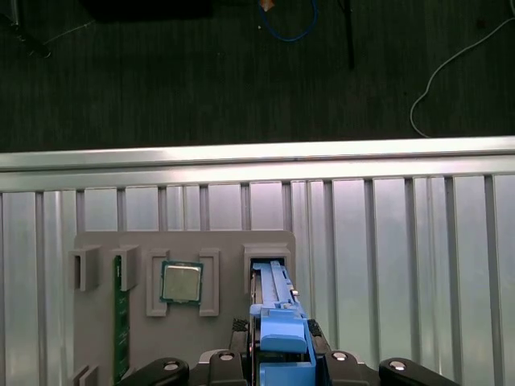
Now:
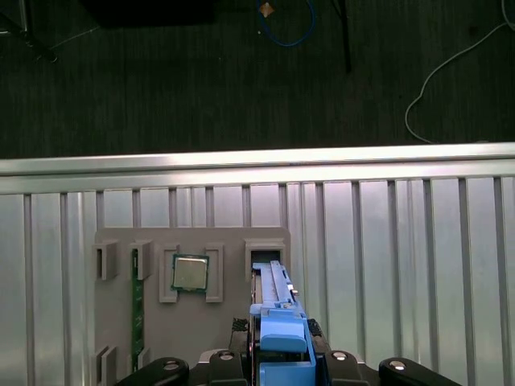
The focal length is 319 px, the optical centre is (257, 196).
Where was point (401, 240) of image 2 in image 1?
[419, 244]
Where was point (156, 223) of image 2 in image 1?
[143, 226]
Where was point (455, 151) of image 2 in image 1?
[481, 145]
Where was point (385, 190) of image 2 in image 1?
[402, 189]
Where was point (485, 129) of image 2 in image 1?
[493, 126]
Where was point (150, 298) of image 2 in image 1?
[137, 311]
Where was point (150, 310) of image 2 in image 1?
[136, 325]
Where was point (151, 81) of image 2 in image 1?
[148, 77]
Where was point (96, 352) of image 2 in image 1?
[75, 374]
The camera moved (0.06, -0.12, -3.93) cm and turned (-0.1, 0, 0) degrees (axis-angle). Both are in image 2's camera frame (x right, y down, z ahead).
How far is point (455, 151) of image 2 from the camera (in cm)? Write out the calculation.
Match in image 1: (481, 145)
Lens distortion: small
With the camera's turn undone = (481, 145) rotated by (0.1, 0, 0) degrees = (481, 144)
Parallax in x = 481 - 455 = 26 px
Pixels from centre = 481 - 257 = 224 px
Depth = (focal length * move right - pixels from centre * move ahead) / parallax = (319 * 0.06 - 224 * (-3.93)) / 26 = (19.14 - (-880.32)) / 26 = 899.46 / 26 = 34.6 cm
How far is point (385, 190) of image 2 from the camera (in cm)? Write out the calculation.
Match in image 1: (402, 189)
Lens distortion: small
With the camera's turn undone = (402, 189) rotated by (0.1, 0, 0) degrees = (402, 188)
Parallax in x = 402 - 385 = 17 px
Pixels from centre = 402 - 257 = 145 px
Depth = (focal length * move right - pixels from centre * move ahead) / parallax = (319 * 0.06 - 145 * (-3.93)) / 17 = (19.14 - (-569.85)) / 17 = 588.99 / 17 = 34.6 cm
